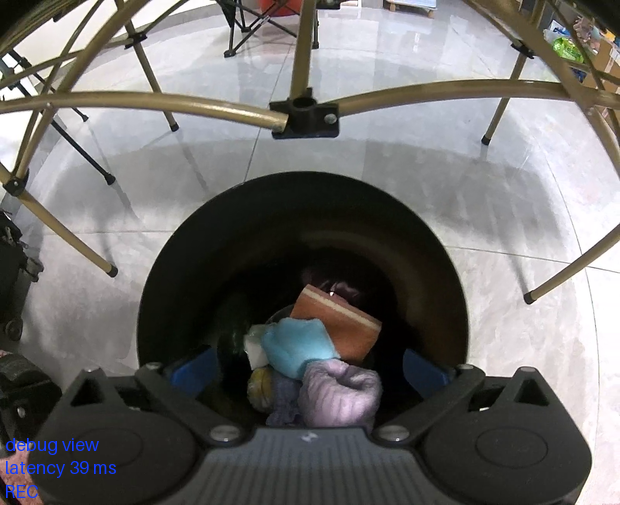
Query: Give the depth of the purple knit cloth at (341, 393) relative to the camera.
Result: Its depth is about 21.5 cm.
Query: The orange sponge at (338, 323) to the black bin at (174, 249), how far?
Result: Approximately 18.7 cm.
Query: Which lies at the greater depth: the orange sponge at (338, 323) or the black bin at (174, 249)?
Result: That would be the orange sponge.
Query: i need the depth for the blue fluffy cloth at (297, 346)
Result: That's 27.9 cm.
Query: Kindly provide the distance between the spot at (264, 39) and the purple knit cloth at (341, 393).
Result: Around 123.5 cm.
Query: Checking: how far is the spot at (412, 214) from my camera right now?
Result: The spot at (412, 214) sits about 18.4 cm away.
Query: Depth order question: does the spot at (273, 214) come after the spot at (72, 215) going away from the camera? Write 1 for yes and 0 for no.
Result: 0
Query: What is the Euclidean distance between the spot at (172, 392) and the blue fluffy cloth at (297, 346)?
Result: Best guess: 21.3 cm.
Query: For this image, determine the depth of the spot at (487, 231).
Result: Estimated at 48.6 cm.
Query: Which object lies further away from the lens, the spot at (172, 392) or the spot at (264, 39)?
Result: The spot at (264, 39) lies farther out.
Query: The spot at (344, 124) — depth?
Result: I'd say 59.8 cm.
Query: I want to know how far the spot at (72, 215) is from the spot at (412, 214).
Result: They're about 80.8 cm apart.
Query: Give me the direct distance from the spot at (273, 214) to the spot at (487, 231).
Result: It's about 45.6 cm.
